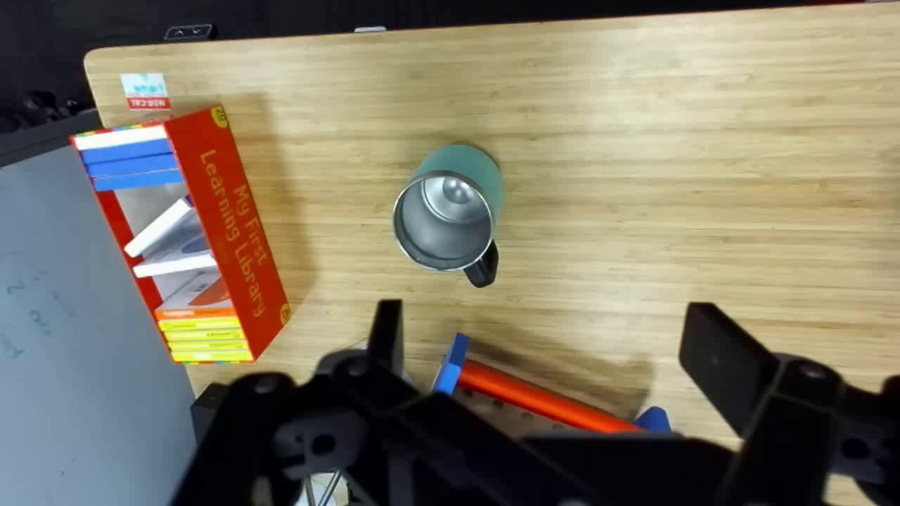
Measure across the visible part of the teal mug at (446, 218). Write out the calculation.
True size ~ 11.8 cm
Edge pixels: (443, 270), (452, 145)
Size in pixels = sqrt((452 - 443)**2 + (270 - 145)**2) = 125 px
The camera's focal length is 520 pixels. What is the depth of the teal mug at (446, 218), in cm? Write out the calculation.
Depth = focal length * true size / size in pixels = 520 * 11.8 / 125 = 49.1 cm
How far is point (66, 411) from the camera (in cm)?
66.0
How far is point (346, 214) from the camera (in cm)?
56.9
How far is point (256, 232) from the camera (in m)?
0.584
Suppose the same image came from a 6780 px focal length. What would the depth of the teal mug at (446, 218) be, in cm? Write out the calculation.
Depth = focal length * true size / size in pixels = 6780 * 11.8 / 125 = 640.0 cm
